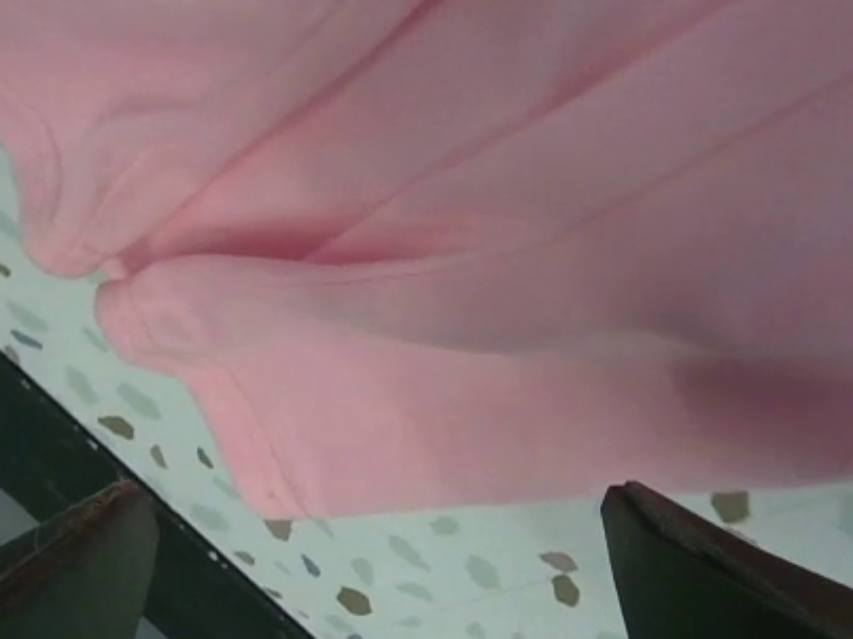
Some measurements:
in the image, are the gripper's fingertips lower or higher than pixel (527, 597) In the image, the gripper's fingertips appear higher than pixel (527, 597).
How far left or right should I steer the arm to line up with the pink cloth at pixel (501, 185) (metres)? About 0.024 metres to the right, I think.
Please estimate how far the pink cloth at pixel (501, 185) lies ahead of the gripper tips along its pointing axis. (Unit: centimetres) Looks like 5.2 centimetres.
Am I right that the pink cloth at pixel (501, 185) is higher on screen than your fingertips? Yes.
